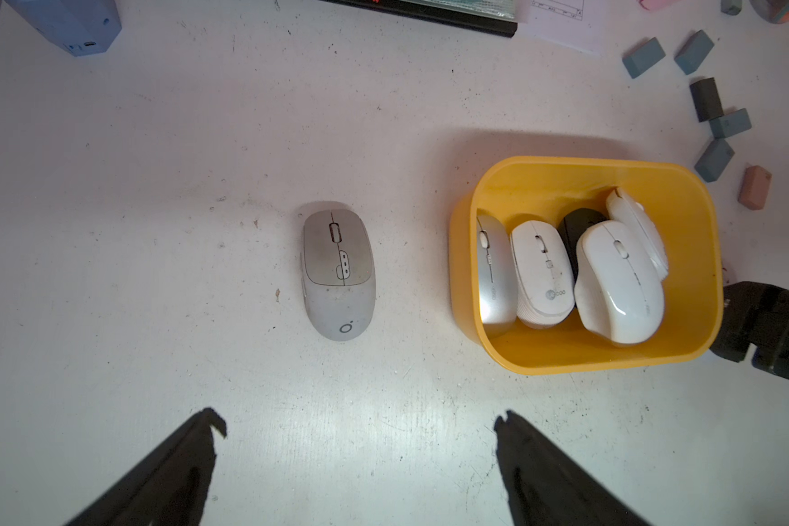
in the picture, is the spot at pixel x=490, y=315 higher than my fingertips Yep
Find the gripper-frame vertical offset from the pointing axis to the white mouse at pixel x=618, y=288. Down by 1.9 inches
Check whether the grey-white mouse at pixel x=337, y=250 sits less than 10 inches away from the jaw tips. Yep
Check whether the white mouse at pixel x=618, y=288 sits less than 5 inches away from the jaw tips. Nope
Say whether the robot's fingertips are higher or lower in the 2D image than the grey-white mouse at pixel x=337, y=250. Lower
